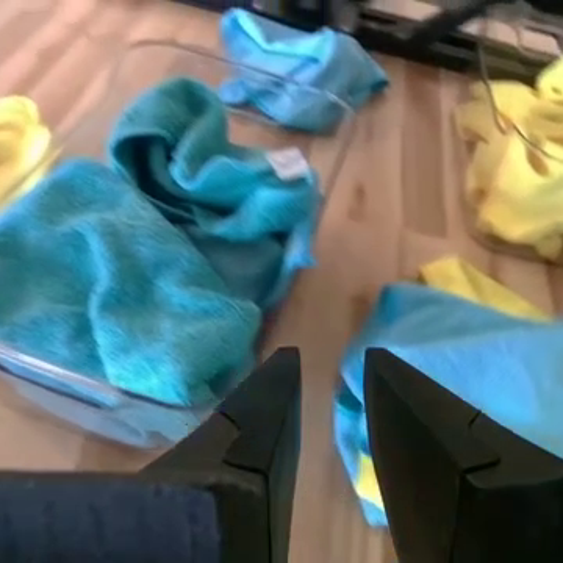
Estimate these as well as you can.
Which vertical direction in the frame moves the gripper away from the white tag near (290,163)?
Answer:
Down
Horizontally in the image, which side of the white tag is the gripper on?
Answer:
Right
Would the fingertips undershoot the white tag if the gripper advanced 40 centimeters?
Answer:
No
